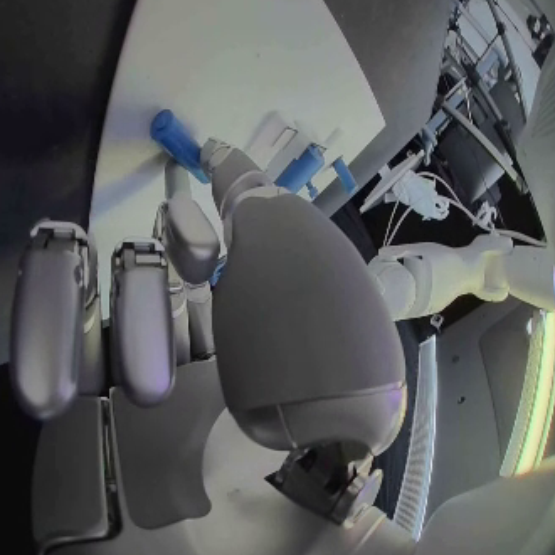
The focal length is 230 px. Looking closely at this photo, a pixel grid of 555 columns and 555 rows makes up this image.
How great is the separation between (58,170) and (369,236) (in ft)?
8.610

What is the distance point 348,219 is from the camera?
2.279m

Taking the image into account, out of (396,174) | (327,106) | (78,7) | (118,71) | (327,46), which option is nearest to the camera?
(78,7)

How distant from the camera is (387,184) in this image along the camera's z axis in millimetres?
1561

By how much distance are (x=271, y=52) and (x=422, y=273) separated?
1.359 ft

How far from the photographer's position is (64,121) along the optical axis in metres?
0.056

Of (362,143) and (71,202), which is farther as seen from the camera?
(362,143)

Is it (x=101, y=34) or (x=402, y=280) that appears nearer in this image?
(x=101, y=34)

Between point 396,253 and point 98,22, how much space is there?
1.595 ft

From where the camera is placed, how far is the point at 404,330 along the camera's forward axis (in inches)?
99.44

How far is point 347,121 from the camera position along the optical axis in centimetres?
22.6

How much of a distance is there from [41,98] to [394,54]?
0.944 ft

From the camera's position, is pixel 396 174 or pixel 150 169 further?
pixel 396 174

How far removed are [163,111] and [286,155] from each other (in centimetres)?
10.8

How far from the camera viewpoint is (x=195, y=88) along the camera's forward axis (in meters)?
0.087

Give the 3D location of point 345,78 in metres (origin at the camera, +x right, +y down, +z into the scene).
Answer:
(0.065, -0.129, 0.158)

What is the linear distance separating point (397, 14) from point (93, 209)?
266 millimetres

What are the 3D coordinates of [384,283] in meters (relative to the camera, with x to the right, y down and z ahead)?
(0.189, 0.013, 0.388)

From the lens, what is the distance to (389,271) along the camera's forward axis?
1.290ft

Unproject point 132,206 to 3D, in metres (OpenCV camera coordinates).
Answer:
(-0.096, -0.036, 0.126)

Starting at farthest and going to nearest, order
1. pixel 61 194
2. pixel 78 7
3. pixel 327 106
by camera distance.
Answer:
pixel 327 106 → pixel 61 194 → pixel 78 7

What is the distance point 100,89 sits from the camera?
58 mm

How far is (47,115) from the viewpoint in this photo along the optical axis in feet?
0.157
